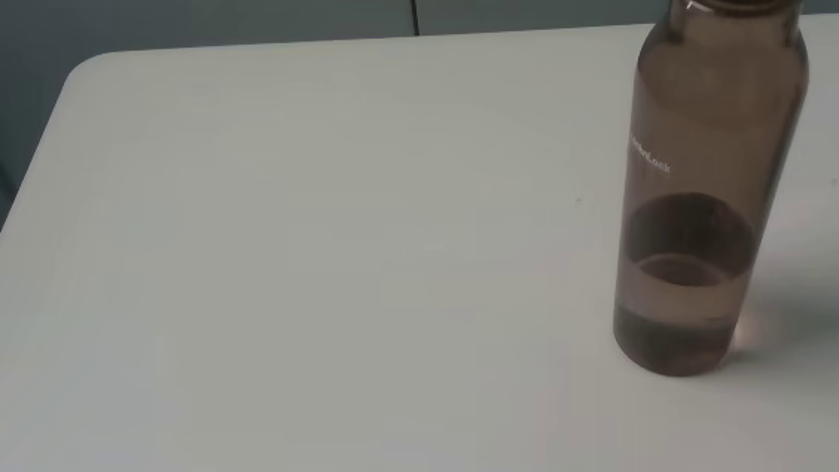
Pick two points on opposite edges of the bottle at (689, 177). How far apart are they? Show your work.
Physical span ~ 6.0 cm
Edge pixels: (629, 171), (775, 186)
Apparent span = sqrt((775 - 629)**2 + (186 - 171)**2) = 147 px
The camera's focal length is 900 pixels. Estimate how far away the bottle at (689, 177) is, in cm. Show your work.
Depth = focal length * physical span / apparent span = 900 * 6.0 / 147 = 36.7 cm
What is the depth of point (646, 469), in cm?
42.4
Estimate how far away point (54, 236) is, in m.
0.534
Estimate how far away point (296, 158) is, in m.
0.574
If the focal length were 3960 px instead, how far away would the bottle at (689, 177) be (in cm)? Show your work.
Depth = focal length * physical span / apparent span = 3960 * 6.0 / 147 = 161.6 cm
